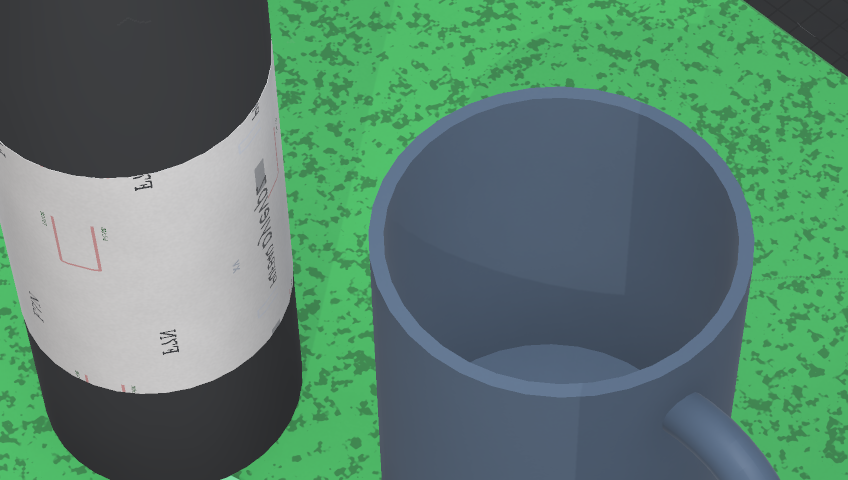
the spot at (417,326) camera distance (meters):
0.509
real distance the spot at (215,256) to the spot at (259,10) (meters):
0.059
camera depth of the spot at (259,10) (meters):
0.501
